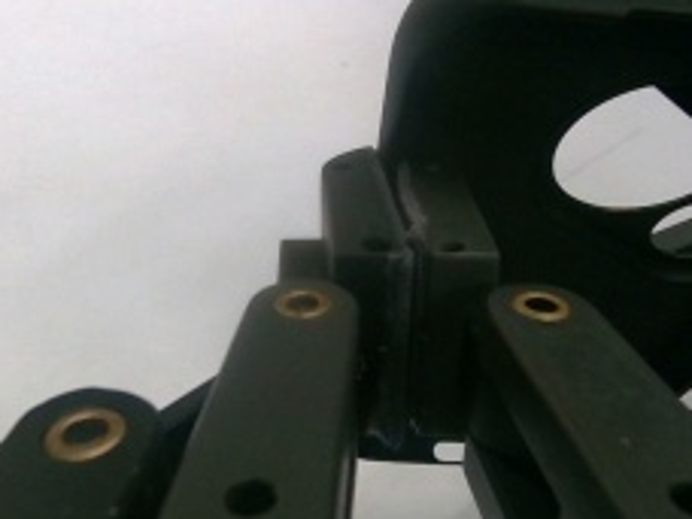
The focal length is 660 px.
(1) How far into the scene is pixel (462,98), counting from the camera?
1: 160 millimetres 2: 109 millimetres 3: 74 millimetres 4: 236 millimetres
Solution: 2
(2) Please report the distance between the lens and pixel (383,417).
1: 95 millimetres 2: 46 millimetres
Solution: 1
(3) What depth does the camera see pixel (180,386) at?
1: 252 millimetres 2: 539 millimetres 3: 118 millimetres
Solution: 1
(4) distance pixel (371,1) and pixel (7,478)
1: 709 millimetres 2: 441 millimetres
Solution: 2
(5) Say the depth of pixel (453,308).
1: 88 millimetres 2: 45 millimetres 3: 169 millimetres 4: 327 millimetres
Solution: 1
